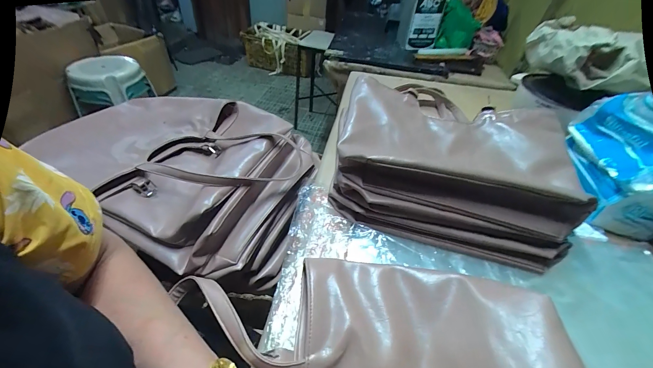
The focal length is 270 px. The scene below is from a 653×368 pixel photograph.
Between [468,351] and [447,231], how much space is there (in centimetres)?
17.0

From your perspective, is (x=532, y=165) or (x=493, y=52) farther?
(x=493, y=52)

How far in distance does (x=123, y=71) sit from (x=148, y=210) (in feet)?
4.608

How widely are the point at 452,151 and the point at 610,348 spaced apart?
32.9cm

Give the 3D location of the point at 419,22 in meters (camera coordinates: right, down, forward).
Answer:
(0.411, -0.712, 1.212)

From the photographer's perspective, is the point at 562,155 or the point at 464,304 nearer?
the point at 464,304

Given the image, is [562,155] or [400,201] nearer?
[400,201]

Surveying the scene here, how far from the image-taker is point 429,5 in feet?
4.008

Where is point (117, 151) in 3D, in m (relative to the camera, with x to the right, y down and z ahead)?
(-0.419, -0.065, 0.551)

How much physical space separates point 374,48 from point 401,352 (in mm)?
1271

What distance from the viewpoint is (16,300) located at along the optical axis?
14.7cm

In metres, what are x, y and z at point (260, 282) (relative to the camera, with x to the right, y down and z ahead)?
(-0.126, 0.189, 0.525)

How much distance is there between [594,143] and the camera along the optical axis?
53.1 centimetres

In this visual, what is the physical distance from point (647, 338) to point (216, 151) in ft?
2.488

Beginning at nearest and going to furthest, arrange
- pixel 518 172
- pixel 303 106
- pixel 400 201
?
pixel 400 201 < pixel 518 172 < pixel 303 106

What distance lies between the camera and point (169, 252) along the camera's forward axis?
0.446m

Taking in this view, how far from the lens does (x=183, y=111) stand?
2.210ft

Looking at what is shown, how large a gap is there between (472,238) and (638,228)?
0.331 m

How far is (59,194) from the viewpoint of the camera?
225mm

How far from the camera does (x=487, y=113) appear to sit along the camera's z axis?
1.806 feet

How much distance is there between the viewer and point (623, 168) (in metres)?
0.452

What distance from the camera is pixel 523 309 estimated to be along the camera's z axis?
0.280 meters

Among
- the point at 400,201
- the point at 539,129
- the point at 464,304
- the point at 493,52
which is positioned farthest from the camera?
the point at 493,52
